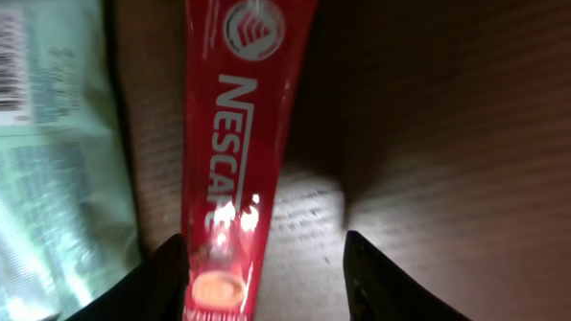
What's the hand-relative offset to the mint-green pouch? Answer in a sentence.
The TCP reaches the mint-green pouch after a tool-frame translation of 64 millimetres left, 4 millimetres up and 1 millimetre back.
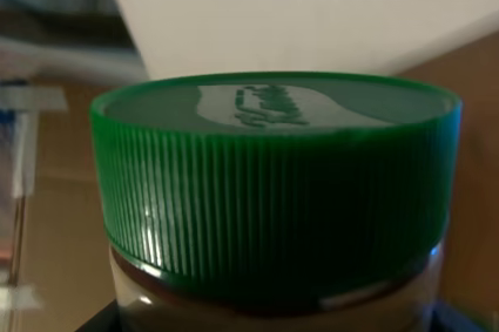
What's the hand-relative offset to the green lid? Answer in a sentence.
The TCP reaches the green lid after a tool-frame translation of 1 millimetre right, 51 millimetres up and 24 millimetres back.
